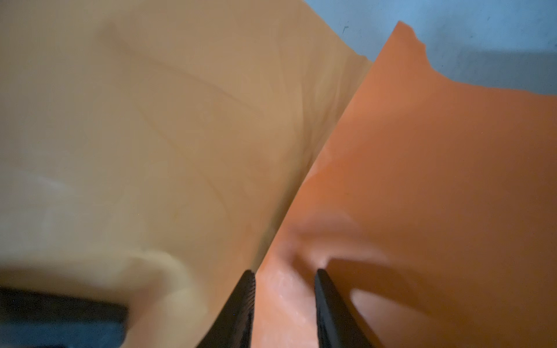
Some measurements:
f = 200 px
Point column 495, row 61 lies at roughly 12 cm from the camera.
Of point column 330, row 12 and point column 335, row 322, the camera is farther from point column 330, row 12.
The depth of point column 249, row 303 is 8 cm.
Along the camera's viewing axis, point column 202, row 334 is 17 cm out.
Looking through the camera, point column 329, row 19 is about 18 cm away.
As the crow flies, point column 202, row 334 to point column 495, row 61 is 28 cm.
